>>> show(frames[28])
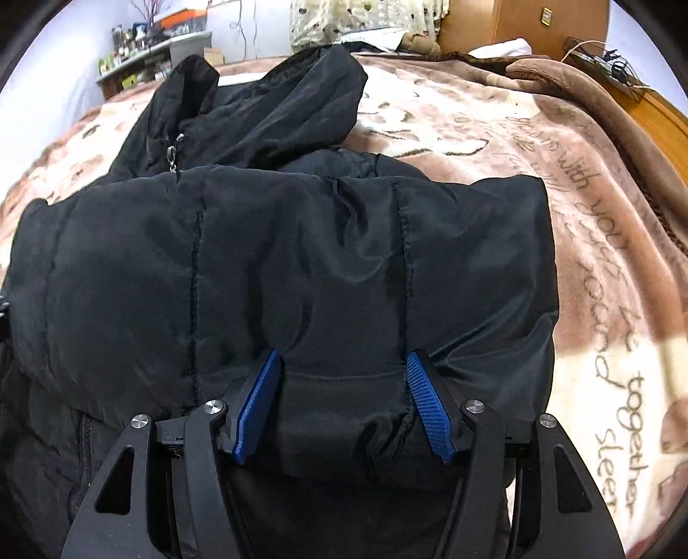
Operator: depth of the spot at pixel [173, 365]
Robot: Roughly 9.2 cm.
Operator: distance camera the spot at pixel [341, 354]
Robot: Roughly 10.6 cm.
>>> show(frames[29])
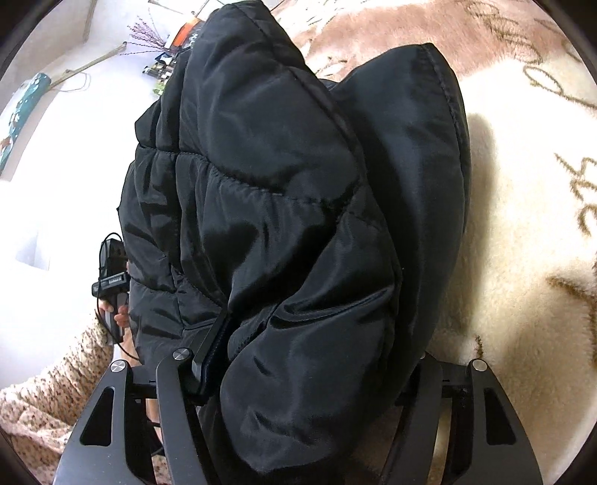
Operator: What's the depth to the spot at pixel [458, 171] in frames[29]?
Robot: Maybe 6.2 cm.
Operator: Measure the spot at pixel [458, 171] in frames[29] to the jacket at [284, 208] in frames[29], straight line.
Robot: 6.2 cm or so.
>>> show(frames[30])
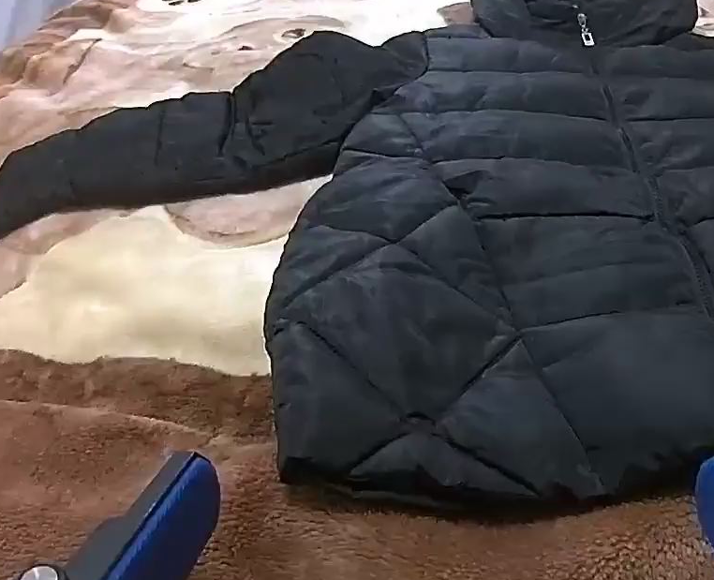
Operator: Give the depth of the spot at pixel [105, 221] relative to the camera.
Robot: Depth: 47.6 cm.
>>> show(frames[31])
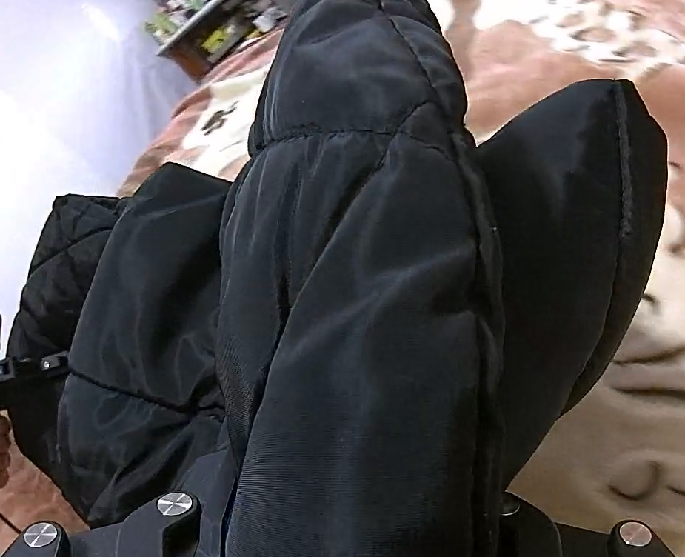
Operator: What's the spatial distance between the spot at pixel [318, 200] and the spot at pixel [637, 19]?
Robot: Somewhere around 47.6 cm.
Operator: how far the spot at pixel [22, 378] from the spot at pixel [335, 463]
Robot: That's roughly 36.0 cm.
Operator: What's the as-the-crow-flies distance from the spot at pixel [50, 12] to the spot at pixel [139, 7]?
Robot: Straight line: 47.9 cm.
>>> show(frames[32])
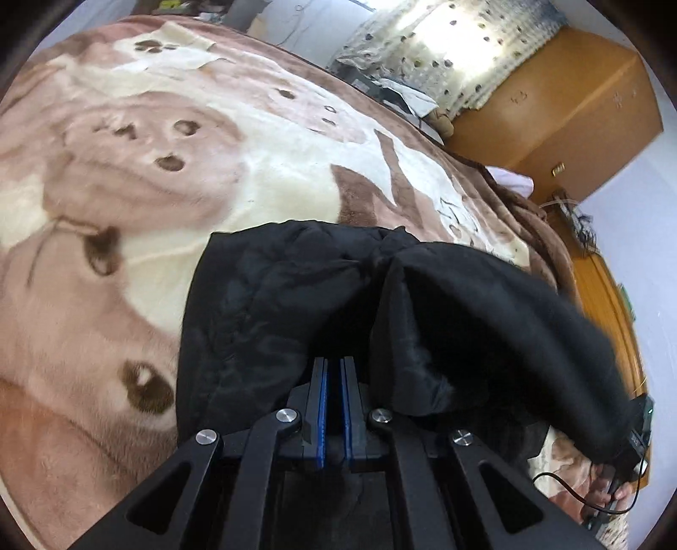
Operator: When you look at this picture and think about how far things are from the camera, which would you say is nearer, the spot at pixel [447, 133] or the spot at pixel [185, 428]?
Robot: Closer: the spot at pixel [185, 428]
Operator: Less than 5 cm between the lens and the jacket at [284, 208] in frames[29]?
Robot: No.
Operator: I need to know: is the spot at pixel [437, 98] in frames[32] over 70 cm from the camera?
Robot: Yes.
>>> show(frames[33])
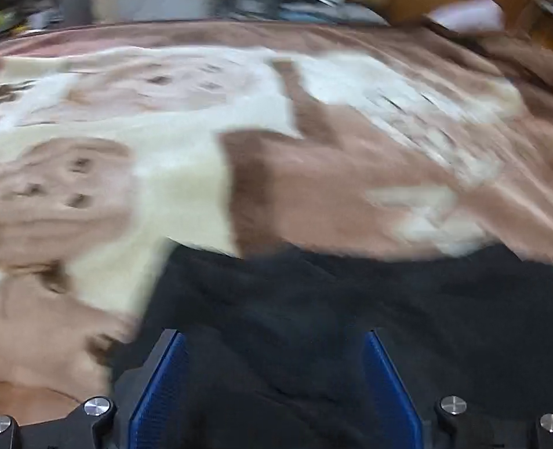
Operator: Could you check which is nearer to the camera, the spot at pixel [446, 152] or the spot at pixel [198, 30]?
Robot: It's the spot at pixel [446, 152].
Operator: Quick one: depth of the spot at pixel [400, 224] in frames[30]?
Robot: Around 35.2 cm.
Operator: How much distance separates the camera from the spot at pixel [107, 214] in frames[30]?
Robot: Estimated at 48.5 cm.
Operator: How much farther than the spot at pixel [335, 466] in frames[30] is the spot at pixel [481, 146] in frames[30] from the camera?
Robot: Close to 18.5 cm.
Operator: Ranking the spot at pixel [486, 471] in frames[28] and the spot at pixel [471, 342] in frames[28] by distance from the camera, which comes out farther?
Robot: My answer is the spot at pixel [471, 342] in frames[28].
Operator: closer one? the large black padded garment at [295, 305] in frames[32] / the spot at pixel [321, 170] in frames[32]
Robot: The nearer one is the large black padded garment at [295, 305] in frames[32].
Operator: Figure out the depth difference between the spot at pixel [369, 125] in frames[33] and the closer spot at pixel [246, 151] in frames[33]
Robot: 10.2 cm farther.
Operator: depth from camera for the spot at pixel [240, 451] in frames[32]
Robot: Roughly 6.4 cm.
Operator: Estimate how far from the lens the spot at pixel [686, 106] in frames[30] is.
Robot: Roughly 44.7 cm from the viewpoint.
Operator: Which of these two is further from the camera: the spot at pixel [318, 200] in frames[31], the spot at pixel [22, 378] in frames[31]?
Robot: Looks like the spot at pixel [22, 378] in frames[31].
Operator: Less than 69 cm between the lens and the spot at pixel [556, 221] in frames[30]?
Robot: Yes.
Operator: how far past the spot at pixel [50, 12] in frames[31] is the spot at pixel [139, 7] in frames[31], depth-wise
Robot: 35.4 cm more distance.
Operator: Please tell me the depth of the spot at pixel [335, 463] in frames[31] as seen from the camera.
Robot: It's 6.3 cm away.
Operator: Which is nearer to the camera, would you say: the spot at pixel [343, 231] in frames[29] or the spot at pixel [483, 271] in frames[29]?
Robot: The spot at pixel [343, 231] in frames[29], it seems.
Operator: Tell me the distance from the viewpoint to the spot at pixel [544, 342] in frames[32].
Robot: About 6.3 cm from the camera.
